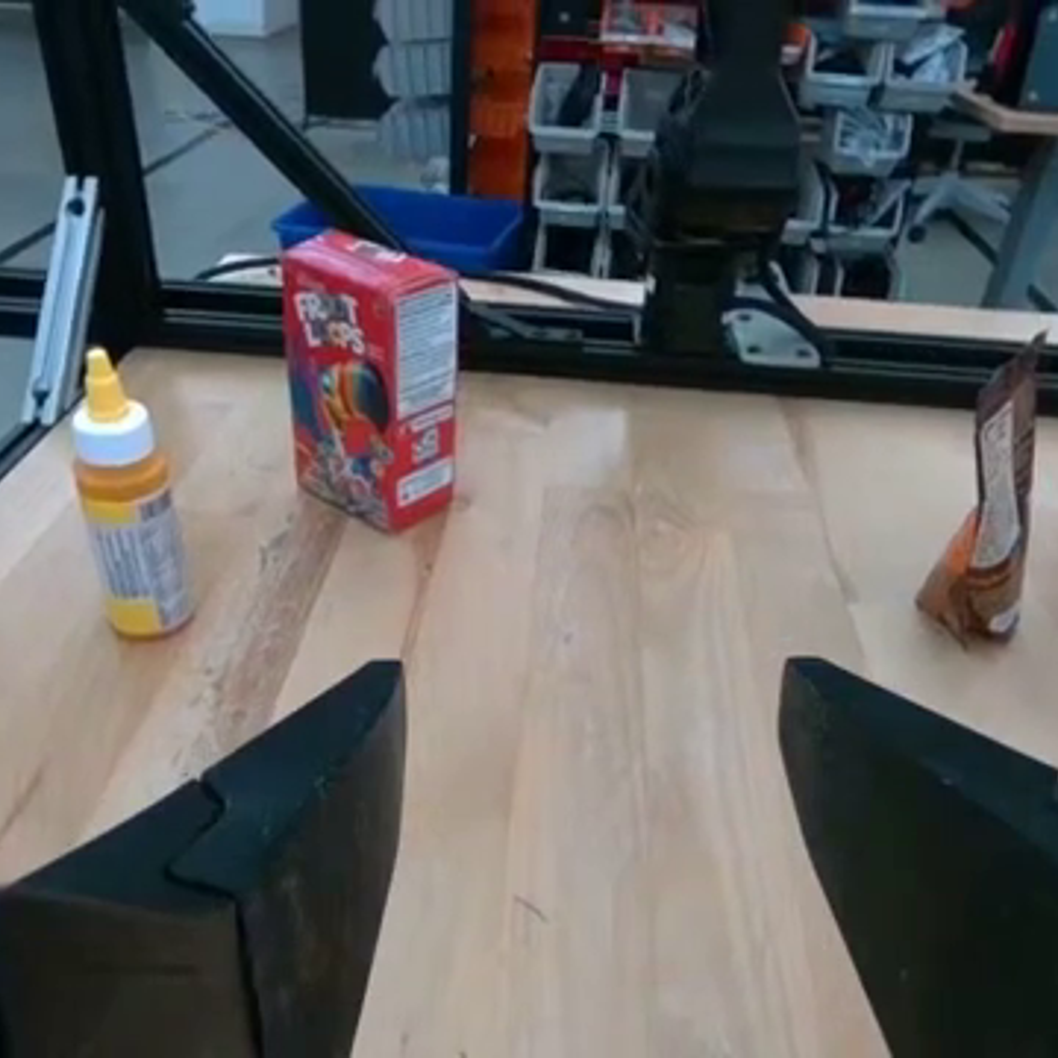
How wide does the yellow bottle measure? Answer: 3.3 centimetres.
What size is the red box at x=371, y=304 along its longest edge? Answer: 12.9 centimetres.
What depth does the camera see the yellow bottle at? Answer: 35.1 centimetres.
